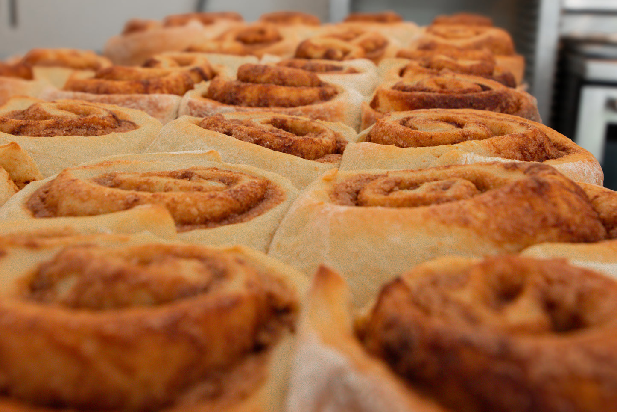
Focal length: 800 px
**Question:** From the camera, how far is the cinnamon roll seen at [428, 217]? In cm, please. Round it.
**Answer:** 26cm

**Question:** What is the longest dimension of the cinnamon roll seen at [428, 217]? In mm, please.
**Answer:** 105mm

